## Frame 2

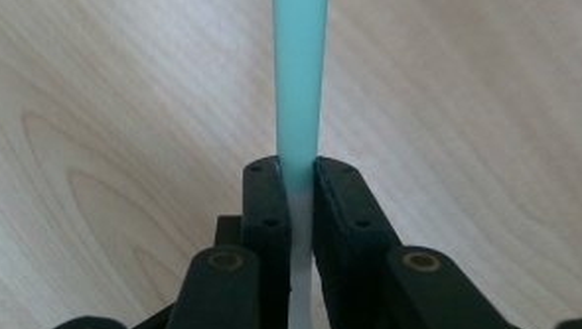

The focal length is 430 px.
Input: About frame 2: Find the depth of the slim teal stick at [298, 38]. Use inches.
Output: 3.2 inches
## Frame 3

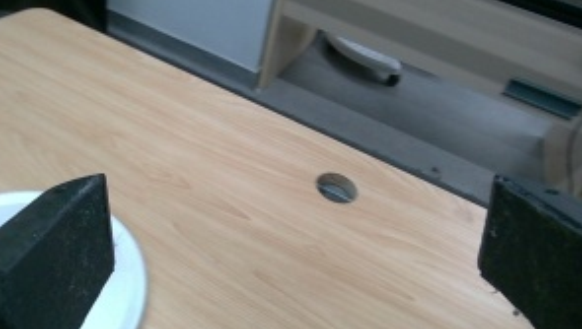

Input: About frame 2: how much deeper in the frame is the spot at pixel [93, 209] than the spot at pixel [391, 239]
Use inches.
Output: 3.3 inches
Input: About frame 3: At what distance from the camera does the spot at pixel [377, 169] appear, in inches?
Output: 21.4 inches
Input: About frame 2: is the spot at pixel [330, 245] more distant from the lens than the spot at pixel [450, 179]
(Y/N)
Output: N
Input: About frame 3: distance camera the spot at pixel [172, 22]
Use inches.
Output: 67.9 inches
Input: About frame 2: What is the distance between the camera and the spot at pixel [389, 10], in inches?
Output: 6.9 inches
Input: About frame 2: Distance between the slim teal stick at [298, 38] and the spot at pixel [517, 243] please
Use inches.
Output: 5.7 inches
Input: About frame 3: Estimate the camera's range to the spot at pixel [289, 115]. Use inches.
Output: 63.8 inches
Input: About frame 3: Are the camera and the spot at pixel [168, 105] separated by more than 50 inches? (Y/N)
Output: N
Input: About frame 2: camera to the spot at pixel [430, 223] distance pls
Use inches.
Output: 6.9 inches
